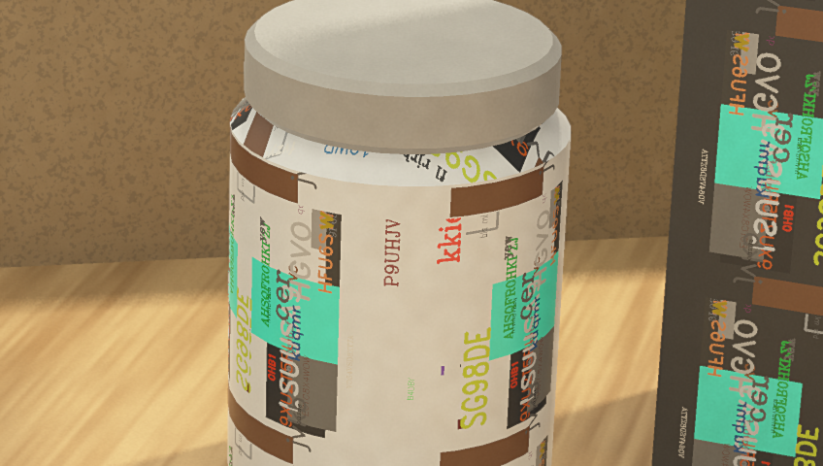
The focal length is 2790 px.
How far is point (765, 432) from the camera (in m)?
0.61
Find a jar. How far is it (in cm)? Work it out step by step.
Pixel: (396, 236)
Edges: (229, 231), (563, 234)
Size in pixels = √((563 − 229)² + (234 − 231)²) = 334 px
Physical size ≈ 7.1 cm
Distance = focal length × physical size ÷ size in pixels = 2790 × 7.1 ÷ 334 = 59.3 cm
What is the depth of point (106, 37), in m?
0.71
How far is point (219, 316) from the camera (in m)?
0.71
